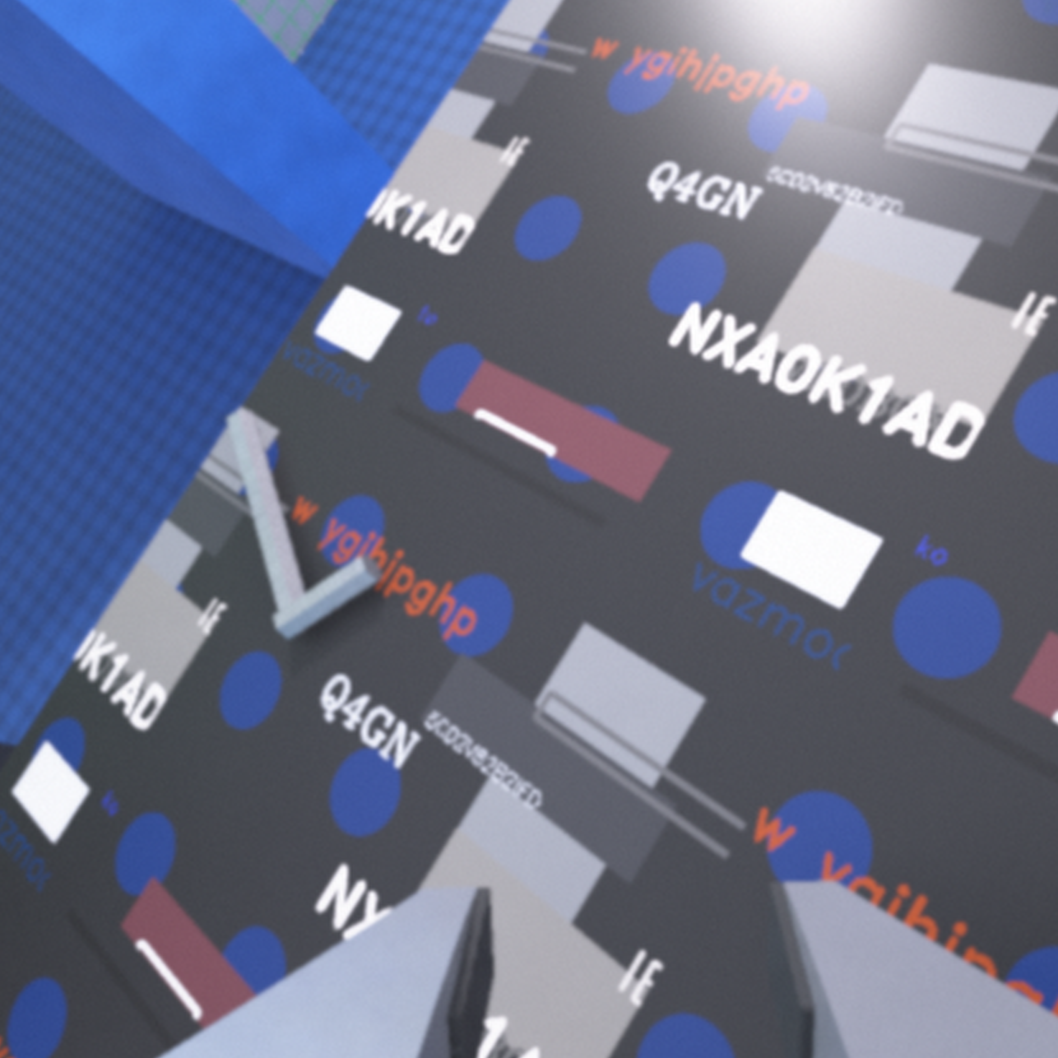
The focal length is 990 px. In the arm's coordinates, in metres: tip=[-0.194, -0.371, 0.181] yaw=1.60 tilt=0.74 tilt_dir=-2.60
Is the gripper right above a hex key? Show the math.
Hex key: pixel (279, 544)
Spot straight below the gripper: (808, 923)
Gap right in the picture ~ -0.135 m
Gap up in the picture ~ 0.097 m
Picture right, in the arm's axes = (cos(yaw), sin(yaw)) = (cos(1.60), sin(1.60)) = (-0.029, 1.000)
Picture up, in the arm's axes = (-sin(yaw), cos(yaw)) = (-1.000, -0.029)
Move = gap right * picture right + gap up * picture up = -0.135 * (-0.029, 1.000) + 0.097 * (-1.000, -0.029) = (-0.093, -0.138) m
Target = tip + move = (-0.194, -0.371) + (-0.093, -0.138) = (-0.287, -0.509) m
Distance to move = sqrt((-0.093)**2 + (-0.138)**2) = 0.166 m
Lined up (within 0.02 m)? 0.166 >= 0.02, so no
